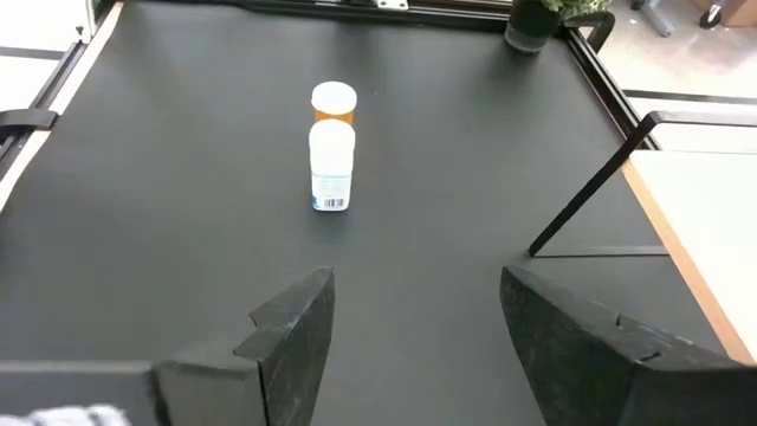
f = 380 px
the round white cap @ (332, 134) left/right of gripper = Left.
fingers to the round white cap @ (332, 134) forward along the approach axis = 24.3 cm.
